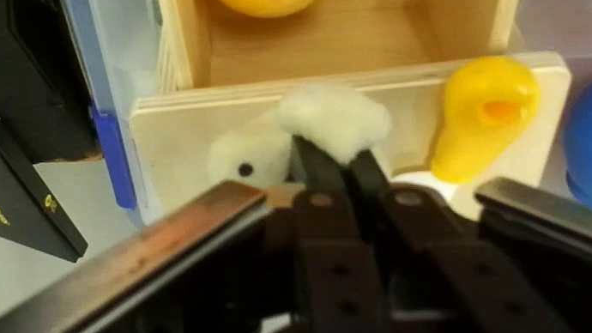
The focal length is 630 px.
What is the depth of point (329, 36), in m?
0.30
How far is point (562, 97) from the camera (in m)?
0.21
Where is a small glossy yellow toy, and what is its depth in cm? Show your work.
Location: (493, 91)
Edges: (446, 86), (506, 147)
Span in pixels = sqrt((506 - 446)^2 + (147 - 86)^2) = 86 px
Real span: about 2.8 cm
Depth = focal length * real span / span in pixels = 630 * 2.8 / 86 = 20.5 cm
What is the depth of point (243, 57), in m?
0.29
